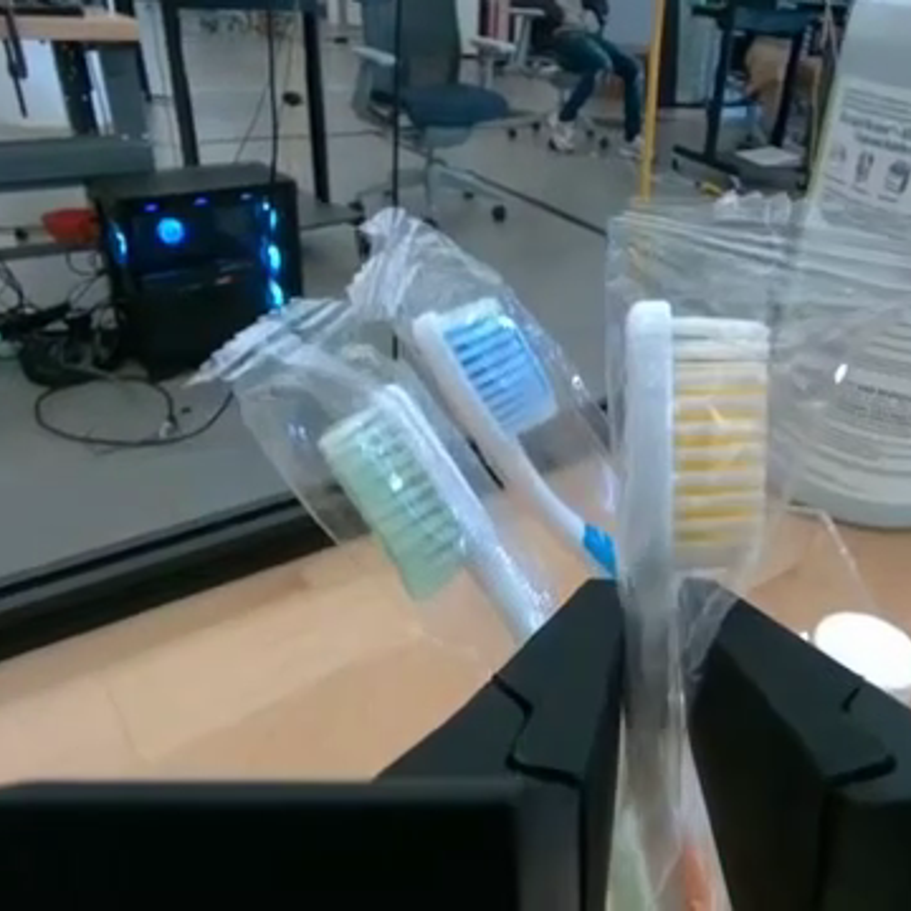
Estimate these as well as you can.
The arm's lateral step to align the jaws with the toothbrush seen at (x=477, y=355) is 1 in to the left.
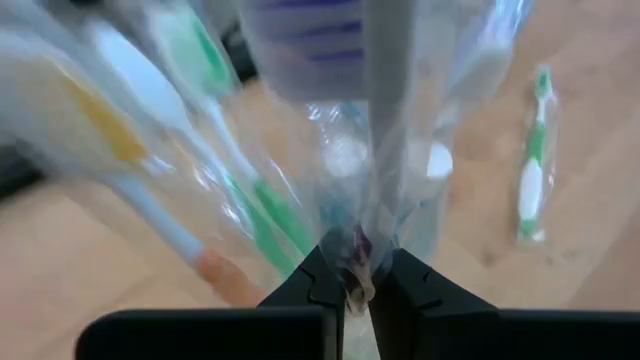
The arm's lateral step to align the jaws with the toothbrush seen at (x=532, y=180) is 6 in to the right.
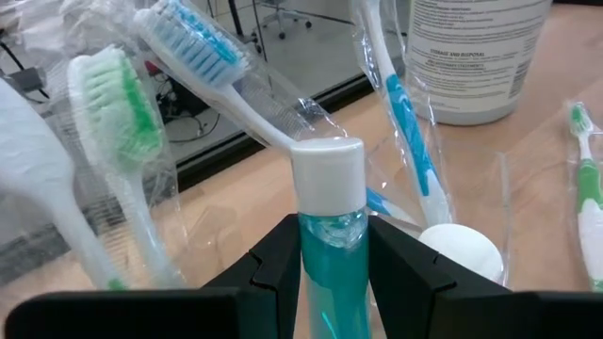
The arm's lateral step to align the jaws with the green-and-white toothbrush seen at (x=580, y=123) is 8 in to the right.
